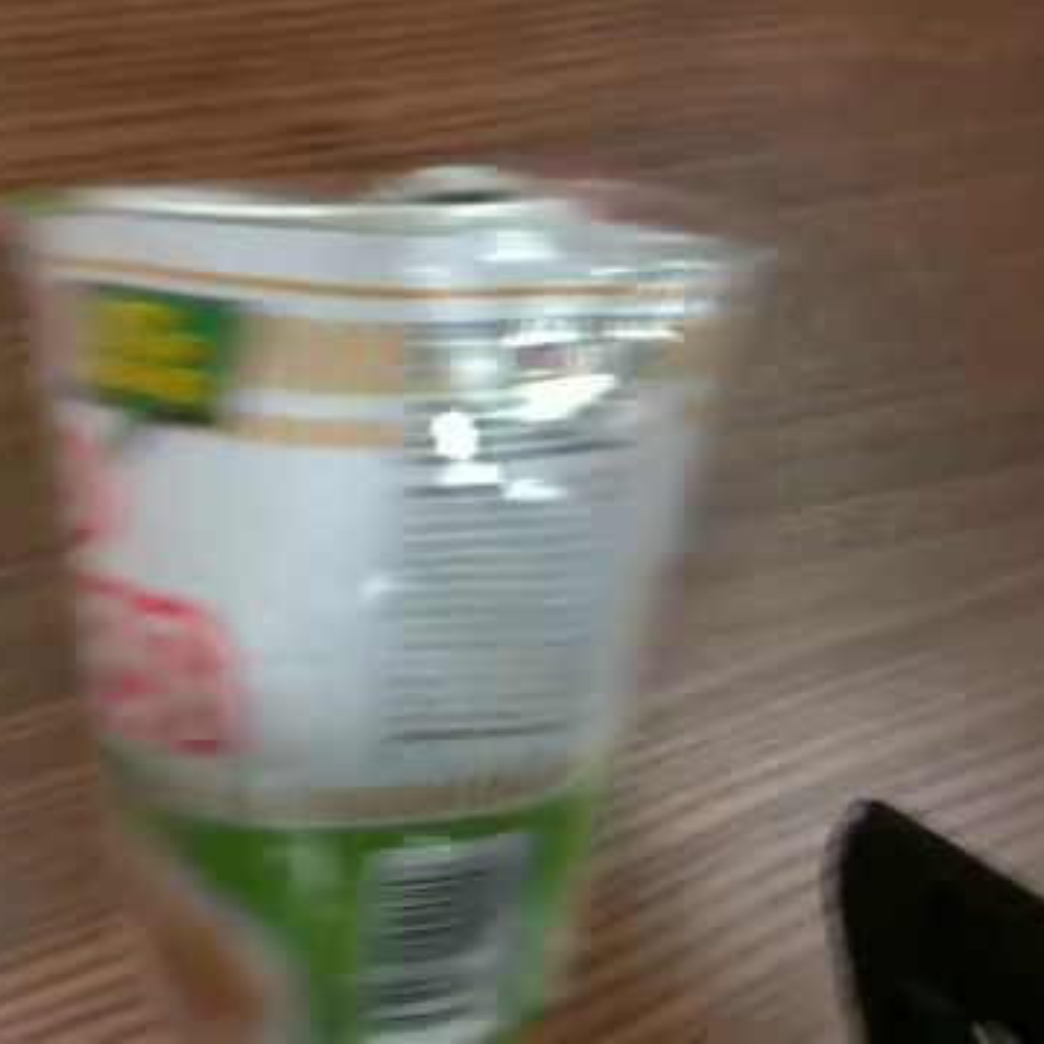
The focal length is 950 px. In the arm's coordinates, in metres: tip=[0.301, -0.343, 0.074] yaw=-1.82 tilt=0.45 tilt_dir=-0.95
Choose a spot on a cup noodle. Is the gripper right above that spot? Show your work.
Cup noodle: at (343, 577)
Spot straight below the gripper: (373, 819)
Gap right in the picture ≈ -0.005 m
Gap up in the picture ≈ 0.029 m
Picture right, in the arm's axes = (cos(yaw), sin(yaw)) = (cos(-1.82), sin(-1.82)) = (-0.247, -0.969)
Picture up, in the arm's axes = (-sin(yaw), cos(yaw)) = (0.969, -0.247)
Move = gap right · picture right + gap up · picture up = -0.005 · (-0.247, -0.969) + 0.029 · (0.969, -0.247) = (0.029, -0.002) m
New position = tip + move = (0.301, -0.343) + (0.029, -0.002) = (0.330, -0.345) m
Distance to move = √(0.029² + (-0.002)²) = 0.029 m
Lined up (within 0.02 m)? 0.029 ≥ 0.02, so no
